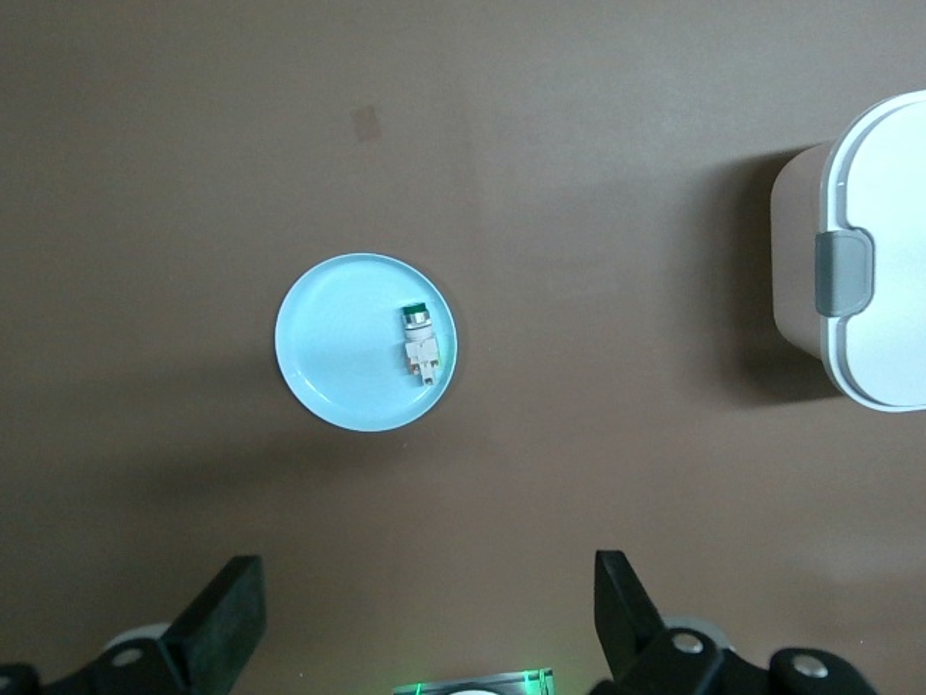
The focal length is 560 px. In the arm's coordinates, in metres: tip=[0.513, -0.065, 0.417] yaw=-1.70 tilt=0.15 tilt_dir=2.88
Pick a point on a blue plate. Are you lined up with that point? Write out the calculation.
Blue plate: pixel (339, 322)
Going straight down, the gripper lands at: (465, 316)
Offset right in the picture ~ -0.130 m
Offset up in the picture ~ -0.002 m
Picture right, in the arm's axes = (cos(yaw), sin(yaw)) = (cos(-1.70), sin(-1.70)) = (-0.129, -0.992)
Picture up, in the arm's axes = (-sin(yaw), cos(yaw)) = (0.992, -0.129)
Move = offset right * picture right + offset up * picture up = -0.130 * (-0.129, -0.992) + (-0.002) * (0.992, -0.129) = (0.015, 0.129) m
Target = tip + move = (0.513, -0.065) + (0.015, 0.129) = (0.528, 0.064) m
Distance to move = sqrt(0.015**2 + 0.129**2) = 0.130 m
Lined up (within 0.02 m)? 0.130 >= 0.02, so no
